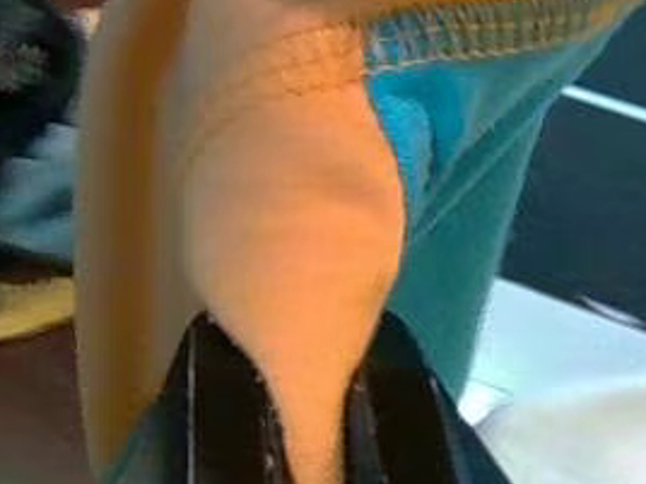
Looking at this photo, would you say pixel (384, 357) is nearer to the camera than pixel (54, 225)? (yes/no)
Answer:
yes
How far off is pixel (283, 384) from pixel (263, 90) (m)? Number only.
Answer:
0.028
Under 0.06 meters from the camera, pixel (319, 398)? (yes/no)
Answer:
no
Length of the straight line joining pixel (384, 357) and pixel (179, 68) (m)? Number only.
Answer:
0.039
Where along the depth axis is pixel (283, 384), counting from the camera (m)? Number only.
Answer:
0.079
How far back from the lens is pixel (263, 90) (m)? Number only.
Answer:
0.091
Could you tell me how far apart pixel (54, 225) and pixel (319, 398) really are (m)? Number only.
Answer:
0.301
